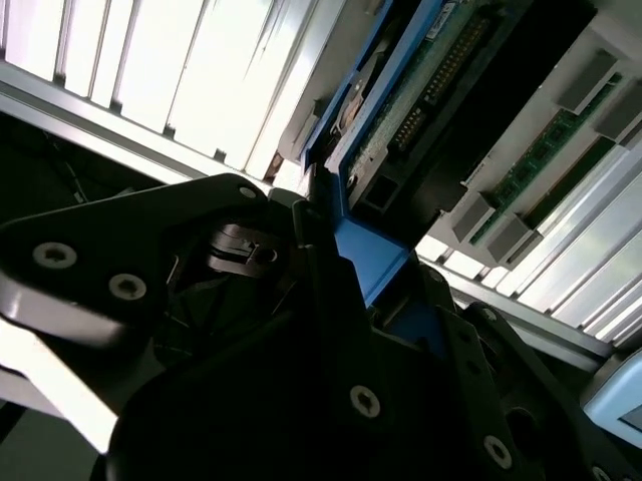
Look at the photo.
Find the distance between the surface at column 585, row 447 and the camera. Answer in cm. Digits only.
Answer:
8.4
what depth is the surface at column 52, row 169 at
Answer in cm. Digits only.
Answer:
119.1
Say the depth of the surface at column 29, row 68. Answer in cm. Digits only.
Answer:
26.9
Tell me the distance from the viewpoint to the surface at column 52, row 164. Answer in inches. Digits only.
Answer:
46.5
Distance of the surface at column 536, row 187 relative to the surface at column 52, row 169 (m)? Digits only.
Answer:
1.334
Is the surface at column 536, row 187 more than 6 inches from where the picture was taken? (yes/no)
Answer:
Yes.
